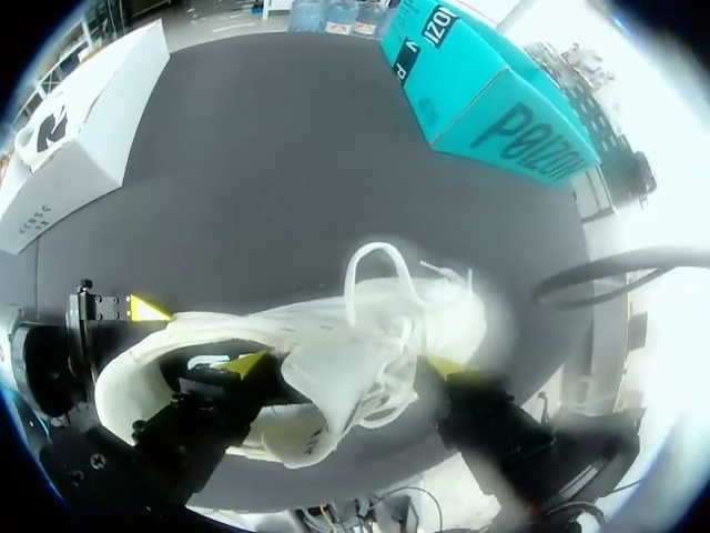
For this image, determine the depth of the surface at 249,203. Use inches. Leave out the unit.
7.6

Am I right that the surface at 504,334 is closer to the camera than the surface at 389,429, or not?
No

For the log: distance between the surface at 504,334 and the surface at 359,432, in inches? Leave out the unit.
8.5

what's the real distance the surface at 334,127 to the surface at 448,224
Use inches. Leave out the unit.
6.7

